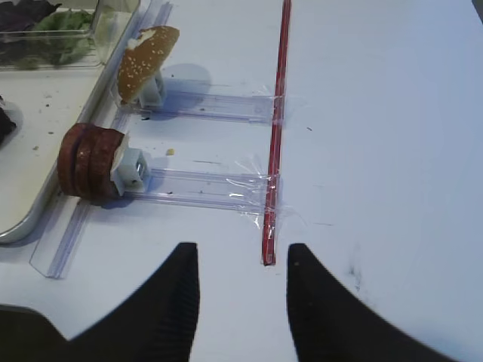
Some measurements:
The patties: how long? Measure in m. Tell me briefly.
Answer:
around 0.063 m
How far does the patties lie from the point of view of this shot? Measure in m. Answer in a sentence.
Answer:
The depth is 0.293 m.
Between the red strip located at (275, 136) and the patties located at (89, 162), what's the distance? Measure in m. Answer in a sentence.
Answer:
That's roughly 0.181 m.
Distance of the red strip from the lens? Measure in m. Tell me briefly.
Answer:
0.381 m or so.
